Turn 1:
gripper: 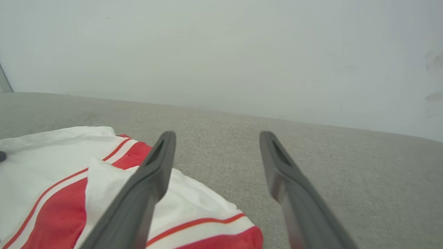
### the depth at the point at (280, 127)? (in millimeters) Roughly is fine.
375

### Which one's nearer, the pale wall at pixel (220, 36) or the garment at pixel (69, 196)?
garment

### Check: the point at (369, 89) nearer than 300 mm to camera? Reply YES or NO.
NO

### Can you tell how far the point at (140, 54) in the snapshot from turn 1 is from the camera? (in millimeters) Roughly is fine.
602

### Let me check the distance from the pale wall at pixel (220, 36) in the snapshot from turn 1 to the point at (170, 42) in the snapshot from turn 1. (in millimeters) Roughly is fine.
140

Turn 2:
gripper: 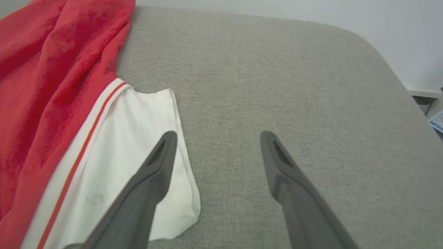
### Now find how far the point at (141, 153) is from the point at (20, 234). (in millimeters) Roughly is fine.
95

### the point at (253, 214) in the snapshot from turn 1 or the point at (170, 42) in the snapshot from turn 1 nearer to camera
point at (253, 214) in the snapshot from turn 1

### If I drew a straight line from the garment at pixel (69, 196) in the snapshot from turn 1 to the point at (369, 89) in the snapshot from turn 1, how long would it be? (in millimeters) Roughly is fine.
623

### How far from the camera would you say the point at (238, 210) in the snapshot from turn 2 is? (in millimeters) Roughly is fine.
168

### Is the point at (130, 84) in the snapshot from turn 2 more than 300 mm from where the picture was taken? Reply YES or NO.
NO

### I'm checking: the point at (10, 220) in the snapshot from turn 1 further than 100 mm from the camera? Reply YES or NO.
YES

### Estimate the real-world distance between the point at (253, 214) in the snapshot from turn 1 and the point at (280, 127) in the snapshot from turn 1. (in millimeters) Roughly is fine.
198

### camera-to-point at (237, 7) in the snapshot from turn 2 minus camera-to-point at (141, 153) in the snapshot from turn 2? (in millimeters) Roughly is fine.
359

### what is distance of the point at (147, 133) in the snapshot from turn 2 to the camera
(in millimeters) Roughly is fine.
190

